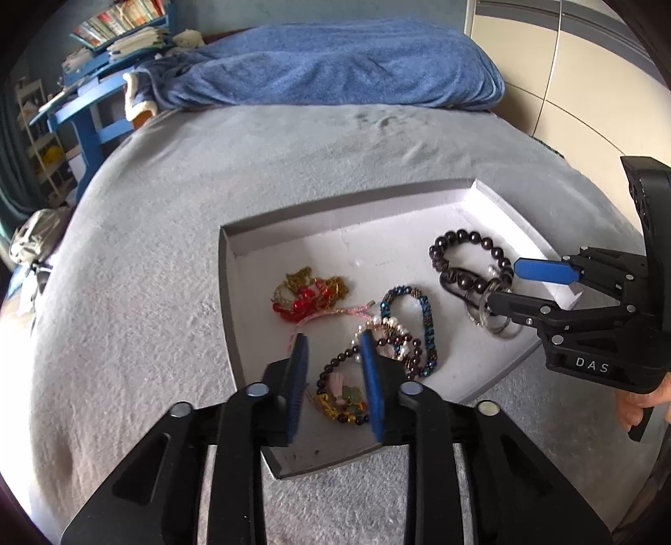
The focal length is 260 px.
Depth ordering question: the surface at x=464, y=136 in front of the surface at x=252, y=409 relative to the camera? no
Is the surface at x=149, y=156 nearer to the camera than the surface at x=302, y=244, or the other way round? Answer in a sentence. In the depth comparison of the surface at x=302, y=244 and the surface at x=149, y=156, the closer one is the surface at x=302, y=244.
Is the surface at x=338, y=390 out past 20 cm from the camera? no
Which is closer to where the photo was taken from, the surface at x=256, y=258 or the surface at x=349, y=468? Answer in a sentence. Of the surface at x=256, y=258 and the surface at x=349, y=468, nearest the camera position is the surface at x=349, y=468.
